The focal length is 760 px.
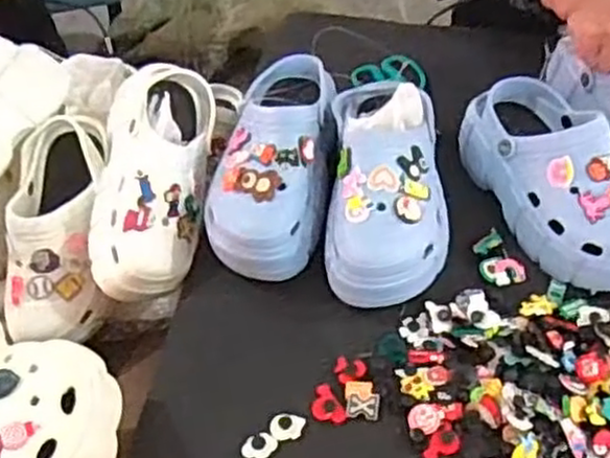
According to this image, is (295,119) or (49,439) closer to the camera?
(49,439)

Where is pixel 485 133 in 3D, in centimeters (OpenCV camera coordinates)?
(18.0, -9.5, 75.6)

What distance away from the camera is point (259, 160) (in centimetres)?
71.2

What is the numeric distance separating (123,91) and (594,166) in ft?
1.56

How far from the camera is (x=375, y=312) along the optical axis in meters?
0.70

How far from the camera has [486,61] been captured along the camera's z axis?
909mm

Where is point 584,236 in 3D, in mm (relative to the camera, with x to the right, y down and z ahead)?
(248, 7, 670)

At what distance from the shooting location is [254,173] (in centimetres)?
70.7

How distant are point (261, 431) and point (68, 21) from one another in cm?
111.4

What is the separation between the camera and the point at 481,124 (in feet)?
2.49

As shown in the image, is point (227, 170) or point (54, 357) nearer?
point (54, 357)

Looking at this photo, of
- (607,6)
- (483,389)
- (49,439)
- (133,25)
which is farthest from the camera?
(133,25)

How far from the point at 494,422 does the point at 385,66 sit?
0.45 metres

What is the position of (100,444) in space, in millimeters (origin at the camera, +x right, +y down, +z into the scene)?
(-155, 164, 585)

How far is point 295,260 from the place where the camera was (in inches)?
27.77

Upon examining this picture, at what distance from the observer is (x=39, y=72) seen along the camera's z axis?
31.53 inches

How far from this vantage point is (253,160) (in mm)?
715

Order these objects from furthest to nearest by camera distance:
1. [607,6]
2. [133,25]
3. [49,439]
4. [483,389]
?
[133,25] > [607,6] > [483,389] > [49,439]

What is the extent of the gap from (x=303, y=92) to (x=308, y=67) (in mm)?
42

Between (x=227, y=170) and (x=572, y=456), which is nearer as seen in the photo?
(x=572, y=456)

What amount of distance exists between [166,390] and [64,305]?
18.4 centimetres

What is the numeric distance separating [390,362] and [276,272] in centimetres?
13.2

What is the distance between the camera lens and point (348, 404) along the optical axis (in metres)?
0.65
